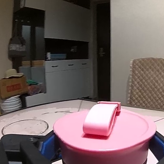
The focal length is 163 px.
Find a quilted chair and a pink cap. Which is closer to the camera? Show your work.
Quilted chair: pixel (155, 84), depth ~ 121.7 cm
Pink cap: pixel (105, 142), depth ~ 10.5 cm
Comparison: 10.5 < 121.7
Closer: pink cap
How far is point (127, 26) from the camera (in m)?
1.40
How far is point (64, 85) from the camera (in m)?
2.70
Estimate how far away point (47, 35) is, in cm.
230.1
